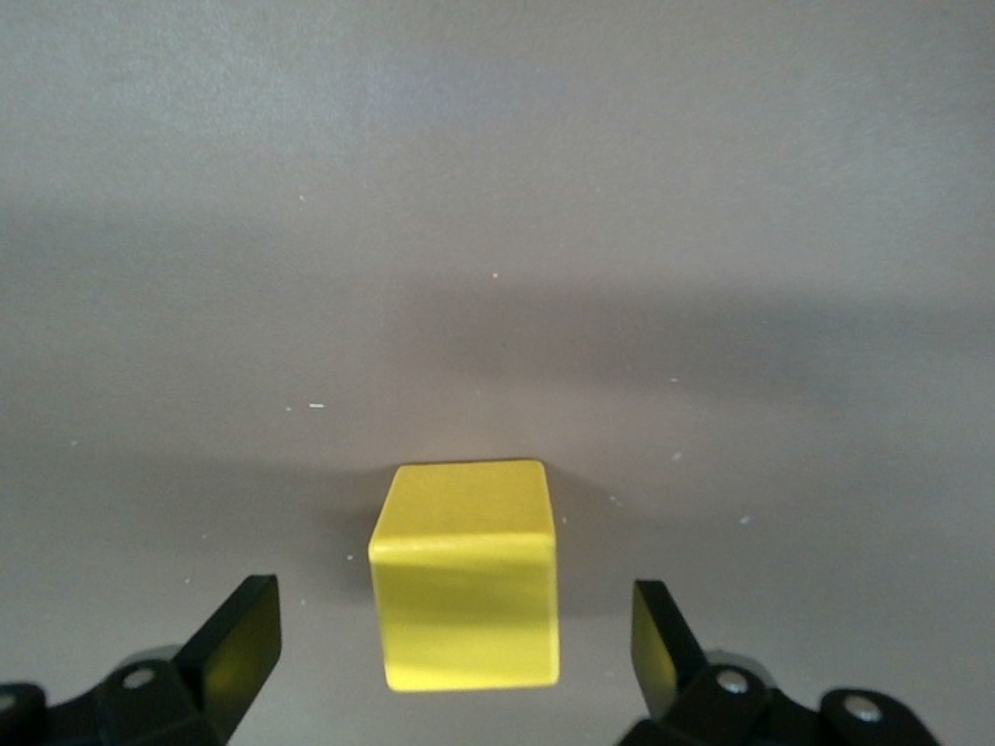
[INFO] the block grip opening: 1.9 inches.
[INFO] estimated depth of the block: 6.3 inches.
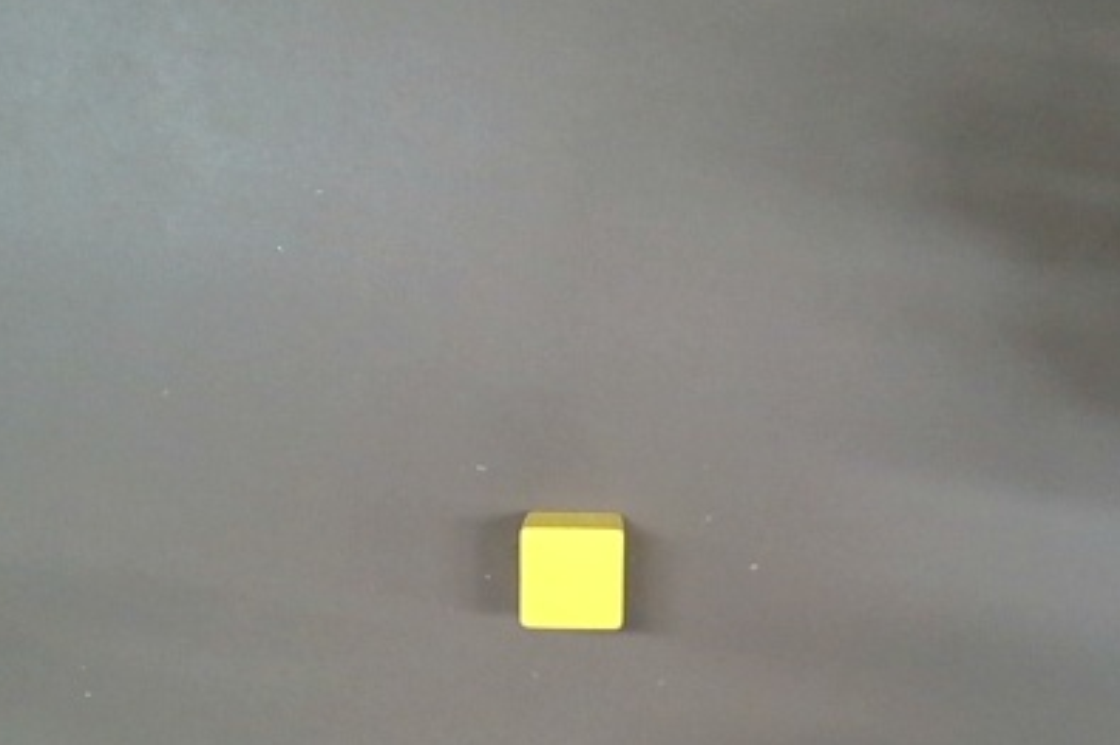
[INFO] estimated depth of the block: 20.7 inches.
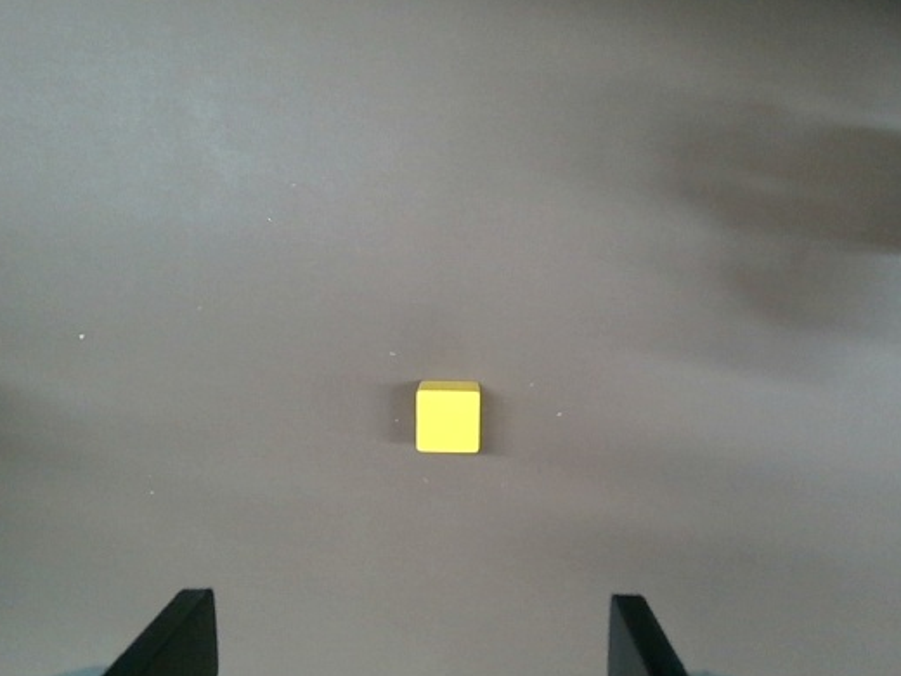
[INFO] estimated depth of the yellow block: 20.7 inches.
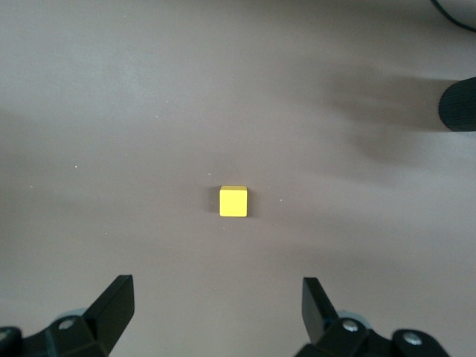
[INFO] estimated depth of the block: 20.6 inches.
